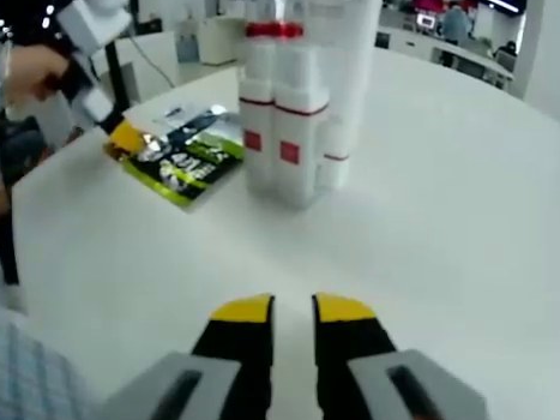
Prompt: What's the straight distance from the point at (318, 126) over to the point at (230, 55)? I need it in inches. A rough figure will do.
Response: around 140 in

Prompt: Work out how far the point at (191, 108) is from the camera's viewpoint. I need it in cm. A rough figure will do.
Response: around 34 cm

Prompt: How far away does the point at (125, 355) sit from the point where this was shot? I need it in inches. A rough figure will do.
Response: around 5 in

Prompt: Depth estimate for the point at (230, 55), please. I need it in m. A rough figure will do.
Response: around 2.95 m

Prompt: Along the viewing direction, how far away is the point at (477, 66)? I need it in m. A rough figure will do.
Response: around 1.70 m

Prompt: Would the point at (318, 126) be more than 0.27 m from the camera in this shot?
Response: no

